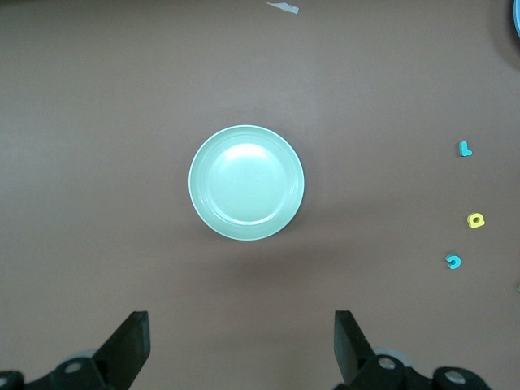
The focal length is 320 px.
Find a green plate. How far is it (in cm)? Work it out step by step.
Location: (246, 171)
Edges: (188, 182), (303, 182)
Span in the image = 303 - 188 = 115 px
Physical span ≈ 19.5 cm
Depth = focal length * physical span / span in the image = 320 * 19.5 / 115 = 54.3 cm
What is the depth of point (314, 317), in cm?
58.8
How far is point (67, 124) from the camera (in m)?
0.555
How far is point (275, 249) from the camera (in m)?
0.573
